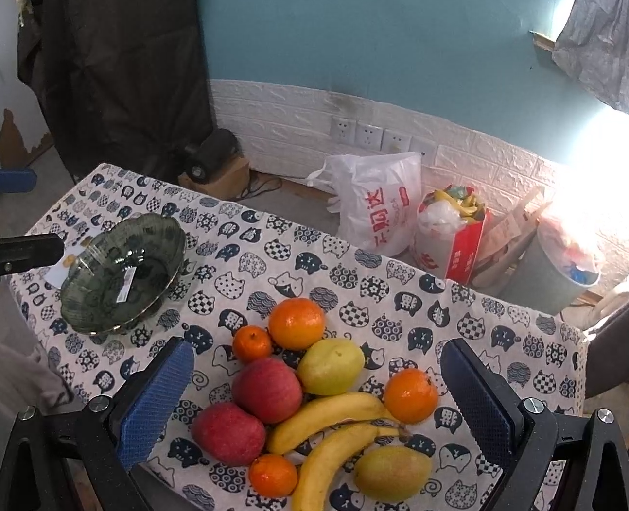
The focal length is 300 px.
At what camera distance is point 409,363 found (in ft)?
1.165

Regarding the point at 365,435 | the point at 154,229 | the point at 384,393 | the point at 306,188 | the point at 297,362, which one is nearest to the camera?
the point at 365,435

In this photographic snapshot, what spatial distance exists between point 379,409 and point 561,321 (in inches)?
12.64

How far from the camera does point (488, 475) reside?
0.243 metres

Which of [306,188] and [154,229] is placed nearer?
[154,229]

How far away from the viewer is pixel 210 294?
1.284ft

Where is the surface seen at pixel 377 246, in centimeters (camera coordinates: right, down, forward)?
(18.7, -2.6, 88.0)

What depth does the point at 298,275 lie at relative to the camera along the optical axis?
432 millimetres

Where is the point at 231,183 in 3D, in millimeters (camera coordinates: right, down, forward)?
(-316, -273, 1091)

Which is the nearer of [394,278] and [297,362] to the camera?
[297,362]

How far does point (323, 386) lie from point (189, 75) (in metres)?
1.056

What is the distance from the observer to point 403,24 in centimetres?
57.0

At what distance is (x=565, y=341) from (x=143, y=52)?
1.211 meters

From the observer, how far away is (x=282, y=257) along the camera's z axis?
448mm

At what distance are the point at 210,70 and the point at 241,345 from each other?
1041 millimetres

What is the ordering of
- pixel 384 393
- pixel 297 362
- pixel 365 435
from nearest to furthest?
pixel 365 435, pixel 384 393, pixel 297 362

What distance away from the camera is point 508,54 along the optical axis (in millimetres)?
489

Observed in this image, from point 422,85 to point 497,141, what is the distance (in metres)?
0.255

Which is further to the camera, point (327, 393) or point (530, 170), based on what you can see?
point (530, 170)

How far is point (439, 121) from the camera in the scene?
2.360ft

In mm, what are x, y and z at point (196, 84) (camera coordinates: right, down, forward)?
(-433, -626, 909)

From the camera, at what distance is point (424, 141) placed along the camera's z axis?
2.567 ft

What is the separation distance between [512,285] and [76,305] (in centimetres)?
107.0
